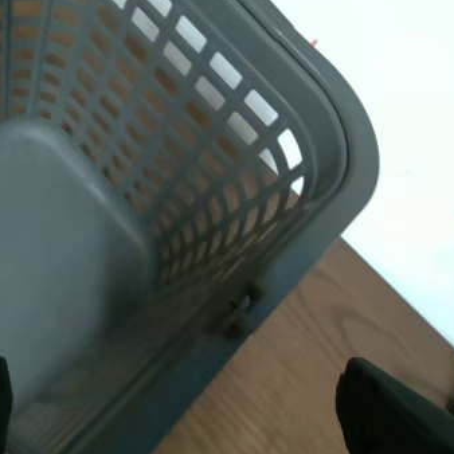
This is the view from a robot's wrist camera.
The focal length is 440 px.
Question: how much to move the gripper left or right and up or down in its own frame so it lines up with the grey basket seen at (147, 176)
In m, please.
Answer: 0.024 metres left; 0.067 metres down

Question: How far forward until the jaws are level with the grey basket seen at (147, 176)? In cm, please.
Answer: approximately 32.2 centimetres

